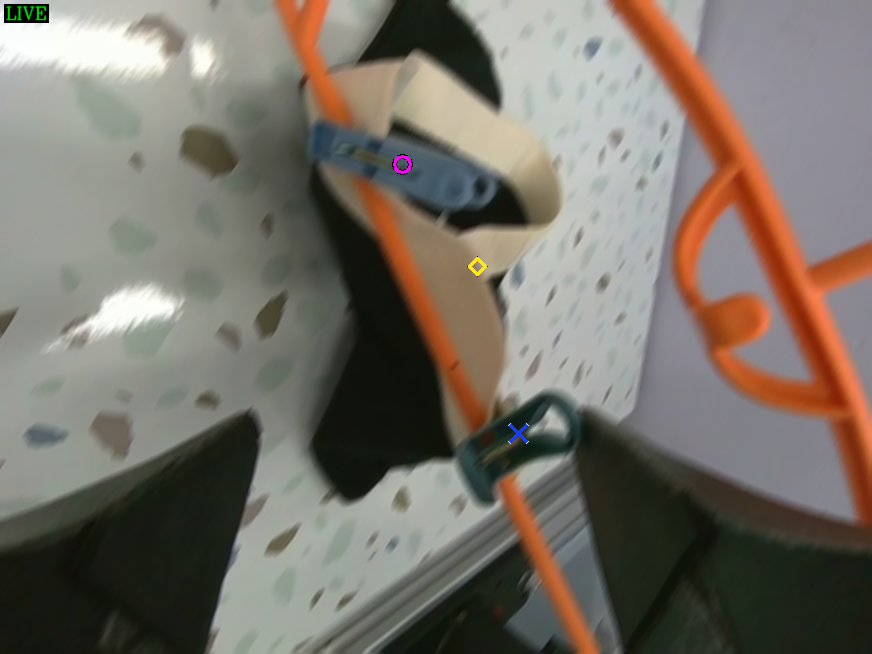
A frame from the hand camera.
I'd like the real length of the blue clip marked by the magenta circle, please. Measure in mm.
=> About 57 mm
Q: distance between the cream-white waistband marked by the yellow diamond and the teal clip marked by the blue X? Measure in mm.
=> About 53 mm
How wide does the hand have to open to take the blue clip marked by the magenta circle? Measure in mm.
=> About 14 mm
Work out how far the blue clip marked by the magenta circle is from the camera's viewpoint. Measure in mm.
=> About 144 mm
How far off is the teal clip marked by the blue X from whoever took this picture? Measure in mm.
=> About 148 mm
